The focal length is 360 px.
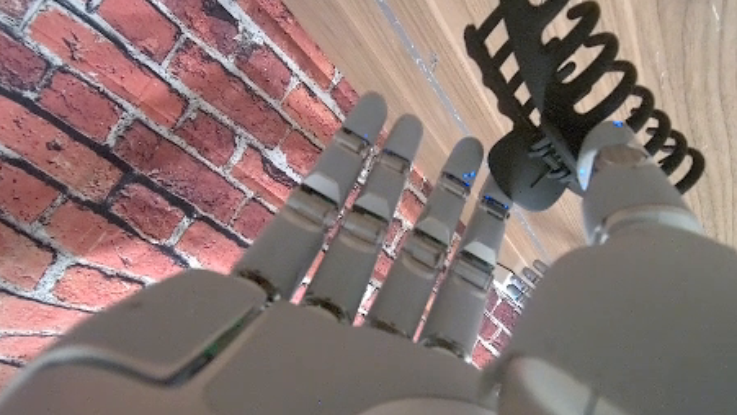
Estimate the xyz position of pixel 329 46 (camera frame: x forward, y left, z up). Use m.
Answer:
(0.614, 0.058, 0.234)

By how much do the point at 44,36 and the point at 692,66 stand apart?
0.704 m

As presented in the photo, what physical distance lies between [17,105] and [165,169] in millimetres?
180

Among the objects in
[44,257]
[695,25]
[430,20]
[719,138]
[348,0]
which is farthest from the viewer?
[44,257]

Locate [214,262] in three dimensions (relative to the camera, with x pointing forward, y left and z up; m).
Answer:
(0.610, 0.244, -0.084)

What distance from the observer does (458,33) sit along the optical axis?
35.4cm

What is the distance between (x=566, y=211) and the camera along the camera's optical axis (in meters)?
0.473

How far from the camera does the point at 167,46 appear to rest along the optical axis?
23.50 inches

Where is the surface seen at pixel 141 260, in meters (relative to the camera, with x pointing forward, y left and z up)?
(0.578, 0.335, -0.077)

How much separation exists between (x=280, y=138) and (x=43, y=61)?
0.304 m

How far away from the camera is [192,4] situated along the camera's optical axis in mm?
596

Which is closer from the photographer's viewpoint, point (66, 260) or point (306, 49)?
point (66, 260)

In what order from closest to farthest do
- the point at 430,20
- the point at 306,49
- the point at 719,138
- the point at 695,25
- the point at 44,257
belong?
1. the point at 695,25
2. the point at 719,138
3. the point at 430,20
4. the point at 44,257
5. the point at 306,49

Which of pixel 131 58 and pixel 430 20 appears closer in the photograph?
pixel 430 20

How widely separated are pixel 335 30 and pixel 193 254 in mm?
379

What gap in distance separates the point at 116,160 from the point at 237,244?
0.196 m

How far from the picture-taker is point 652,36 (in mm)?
218

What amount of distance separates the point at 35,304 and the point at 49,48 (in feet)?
1.045

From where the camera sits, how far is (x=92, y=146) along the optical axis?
1.911 ft

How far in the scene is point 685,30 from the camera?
202 millimetres

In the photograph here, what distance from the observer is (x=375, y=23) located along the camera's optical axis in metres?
0.452

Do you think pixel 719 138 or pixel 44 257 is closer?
pixel 719 138

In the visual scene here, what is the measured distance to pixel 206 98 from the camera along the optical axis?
24.47 inches
